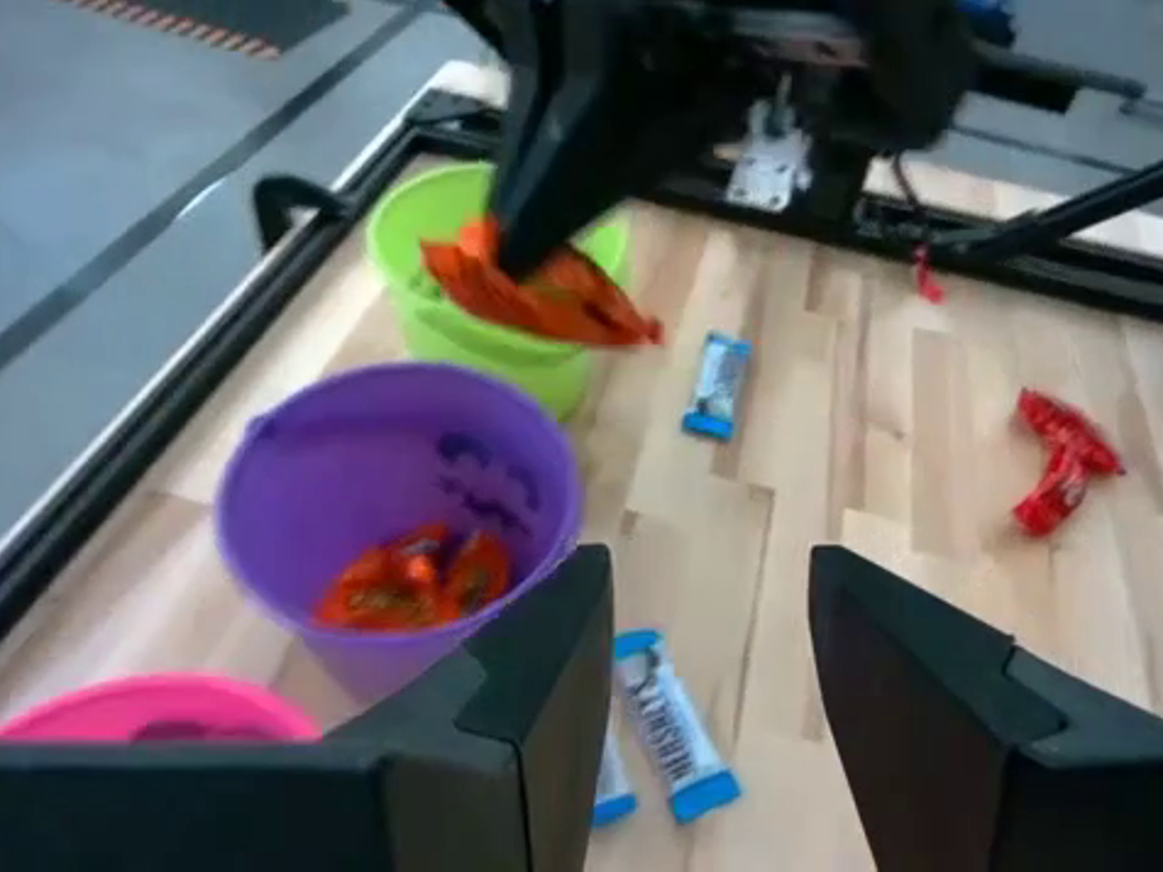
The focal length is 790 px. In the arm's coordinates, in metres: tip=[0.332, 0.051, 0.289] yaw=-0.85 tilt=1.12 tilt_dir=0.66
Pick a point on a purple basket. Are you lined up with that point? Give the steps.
Purple basket: at (409, 443)
Spot straight below the gripper: below the picture
Error right in the picture ≈ -0.106 m
Error up in the picture ≈ 0.217 m
Picture right, in the arm's axes = (cos(yaw), sin(yaw)) = (cos(-0.85), sin(-0.85)) = (0.660, -0.751)
Picture up, in the arm's axes = (-sin(yaw), cos(yaw)) = (0.751, 0.660)
Move = error right × picture right + error up × picture up = -0.106 × (0.660, -0.751) + 0.217 × (0.751, 0.660) = (0.093, 0.223) m
Target = tip + move = (0.332, 0.051) + (0.093, 0.223) = (0.425, 0.274) m
Length of the move = √(0.093² + 0.223²) = 0.242 m
Lined up (within 0.02 m)? 0.242 ≥ 0.02, so no
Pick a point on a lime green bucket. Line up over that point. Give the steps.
Lime green bucket: at (431, 203)
Spot straight below the gripper: below the picture
Error right in the picture ≈ -0.122 m
Error up in the picture ≈ 0.381 m
Picture right, in the arm's axes = (cos(yaw), sin(yaw)) = (cos(-0.85), sin(-0.85)) = (0.660, -0.751)
Picture up, in the arm's axes = (-sin(yaw), cos(yaw)) = (0.751, 0.660)
Move = error right × picture right + error up × picture up = -0.122 × (0.660, -0.751) + 0.381 × (0.751, 0.660) = (0.206, 0.343) m
Target = tip + move = (0.332, 0.051) + (0.206, 0.343) = (0.538, 0.394) m
Length of the move = √(0.206² + 0.343²) = 0.400 m
Lined up to begin with (within 0.02 m)? 0.400 ≥ 0.02, so no
